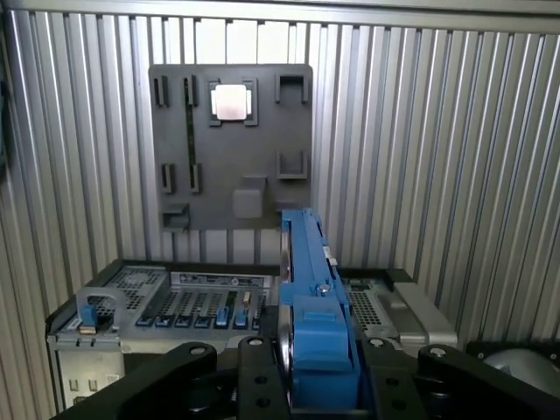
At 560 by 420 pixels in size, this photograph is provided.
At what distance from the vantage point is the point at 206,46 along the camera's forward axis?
44.1cm

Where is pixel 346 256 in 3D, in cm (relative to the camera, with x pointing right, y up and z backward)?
(9.8, -6.1, -50.7)

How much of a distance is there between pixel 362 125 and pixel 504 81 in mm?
202

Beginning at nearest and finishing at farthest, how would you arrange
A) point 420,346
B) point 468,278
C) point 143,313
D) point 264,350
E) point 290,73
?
point 264,350 → point 420,346 → point 143,313 → point 290,73 → point 468,278

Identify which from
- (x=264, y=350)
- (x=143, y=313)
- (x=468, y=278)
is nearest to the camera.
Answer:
(x=264, y=350)

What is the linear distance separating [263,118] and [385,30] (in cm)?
19.7

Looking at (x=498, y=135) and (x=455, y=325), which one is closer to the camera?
(x=498, y=135)

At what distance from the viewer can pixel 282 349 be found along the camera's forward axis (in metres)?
0.119

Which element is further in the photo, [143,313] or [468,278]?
[468,278]

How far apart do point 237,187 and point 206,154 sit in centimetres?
5.9

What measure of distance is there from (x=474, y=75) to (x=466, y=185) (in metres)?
0.148

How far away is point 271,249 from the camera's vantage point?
50.2 centimetres

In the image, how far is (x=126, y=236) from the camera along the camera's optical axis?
0.488 m

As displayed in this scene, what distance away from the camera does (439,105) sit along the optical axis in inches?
18.51

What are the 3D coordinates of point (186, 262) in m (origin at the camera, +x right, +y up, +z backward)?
(-0.134, -0.068, -0.501)

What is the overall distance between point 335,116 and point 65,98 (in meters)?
0.355

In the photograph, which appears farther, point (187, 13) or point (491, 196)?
point (491, 196)

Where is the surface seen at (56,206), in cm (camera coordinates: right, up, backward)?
(-30.9, 1.1, -47.6)

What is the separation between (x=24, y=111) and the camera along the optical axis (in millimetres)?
446

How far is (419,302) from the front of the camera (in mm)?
411

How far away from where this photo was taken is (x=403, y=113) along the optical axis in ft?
1.535

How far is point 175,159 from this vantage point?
458mm

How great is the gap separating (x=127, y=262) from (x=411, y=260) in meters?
0.415
